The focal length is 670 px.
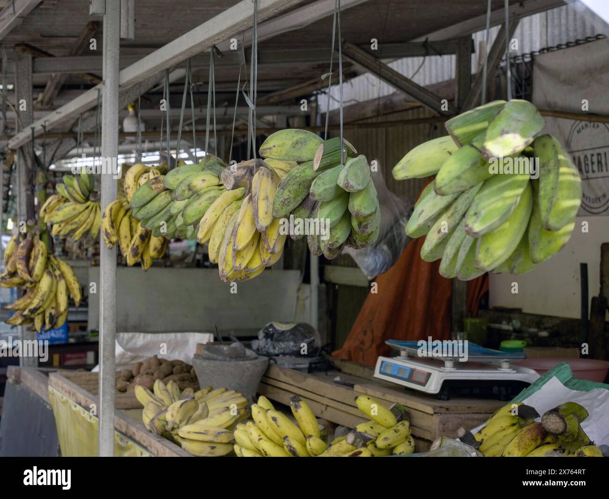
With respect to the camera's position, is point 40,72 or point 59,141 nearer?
point 40,72

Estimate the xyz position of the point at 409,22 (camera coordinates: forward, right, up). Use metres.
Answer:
(4.45, 0.69, 1.50)

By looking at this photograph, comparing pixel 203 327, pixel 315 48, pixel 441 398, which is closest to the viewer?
pixel 441 398

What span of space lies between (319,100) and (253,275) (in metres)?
6.46

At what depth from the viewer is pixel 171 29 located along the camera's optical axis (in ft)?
13.5

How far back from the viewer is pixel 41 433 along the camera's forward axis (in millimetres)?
4176

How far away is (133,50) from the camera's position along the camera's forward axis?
14.7 feet

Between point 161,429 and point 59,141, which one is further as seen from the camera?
point 59,141

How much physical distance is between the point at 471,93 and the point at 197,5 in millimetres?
1970

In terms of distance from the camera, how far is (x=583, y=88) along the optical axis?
449 cm

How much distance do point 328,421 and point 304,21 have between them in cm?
187

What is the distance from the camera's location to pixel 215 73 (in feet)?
16.4

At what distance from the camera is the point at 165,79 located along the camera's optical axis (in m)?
2.73

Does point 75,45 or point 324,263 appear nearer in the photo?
point 75,45

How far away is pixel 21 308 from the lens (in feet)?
12.7

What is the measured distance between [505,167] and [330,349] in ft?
21.4

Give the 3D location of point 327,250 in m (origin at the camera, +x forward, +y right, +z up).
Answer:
(1.52, 0.05, 0.00)

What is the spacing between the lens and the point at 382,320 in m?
5.36

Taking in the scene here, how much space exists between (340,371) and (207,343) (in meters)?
0.91

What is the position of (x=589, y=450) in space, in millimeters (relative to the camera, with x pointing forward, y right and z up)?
(1879, 793, -561)

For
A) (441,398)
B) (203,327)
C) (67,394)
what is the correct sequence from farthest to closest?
(203,327) > (67,394) > (441,398)

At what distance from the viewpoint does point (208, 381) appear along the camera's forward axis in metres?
3.37

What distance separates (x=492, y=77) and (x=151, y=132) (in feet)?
8.38
